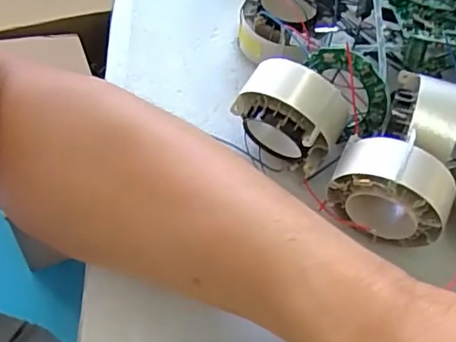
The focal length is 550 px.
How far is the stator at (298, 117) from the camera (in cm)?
34.2
